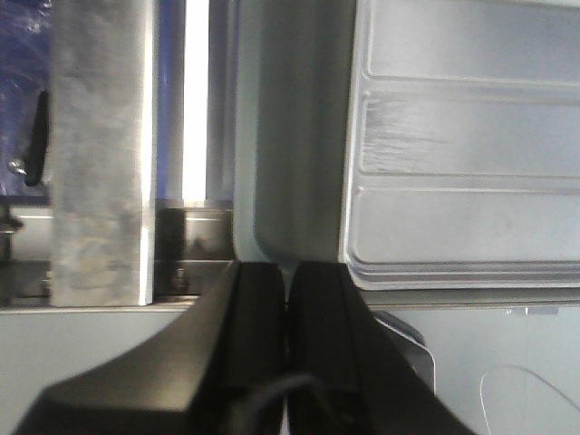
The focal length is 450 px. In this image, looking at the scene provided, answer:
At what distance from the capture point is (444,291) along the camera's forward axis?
0.762 feet

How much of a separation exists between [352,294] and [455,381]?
108.4 centimetres

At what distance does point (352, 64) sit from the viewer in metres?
0.209

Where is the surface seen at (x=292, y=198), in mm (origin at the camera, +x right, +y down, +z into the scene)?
(6, 1, 220)

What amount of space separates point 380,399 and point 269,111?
16.5 centimetres

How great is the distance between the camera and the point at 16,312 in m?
0.197

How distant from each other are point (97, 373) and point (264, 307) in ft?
0.121

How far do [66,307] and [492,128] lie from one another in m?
0.216

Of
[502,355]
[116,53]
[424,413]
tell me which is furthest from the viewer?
[502,355]

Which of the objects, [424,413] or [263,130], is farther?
[263,130]

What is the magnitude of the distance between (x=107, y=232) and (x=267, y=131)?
8.6 centimetres

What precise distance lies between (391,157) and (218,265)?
10.9cm

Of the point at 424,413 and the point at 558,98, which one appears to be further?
the point at 558,98

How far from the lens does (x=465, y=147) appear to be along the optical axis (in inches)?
8.68

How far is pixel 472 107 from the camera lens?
0.218 meters

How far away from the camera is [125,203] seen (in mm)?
198

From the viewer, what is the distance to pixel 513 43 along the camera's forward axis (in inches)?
8.49

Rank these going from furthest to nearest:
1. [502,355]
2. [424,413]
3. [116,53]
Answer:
[502,355] > [116,53] > [424,413]

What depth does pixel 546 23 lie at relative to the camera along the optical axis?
0.711 feet

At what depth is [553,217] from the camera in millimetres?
232

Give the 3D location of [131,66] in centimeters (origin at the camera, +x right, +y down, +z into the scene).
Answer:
(-6.2, -5.5, 19.1)

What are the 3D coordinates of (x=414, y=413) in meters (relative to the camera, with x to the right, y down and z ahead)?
(0.018, 0.029, 0.061)

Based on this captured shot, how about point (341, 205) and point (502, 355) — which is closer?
point (341, 205)
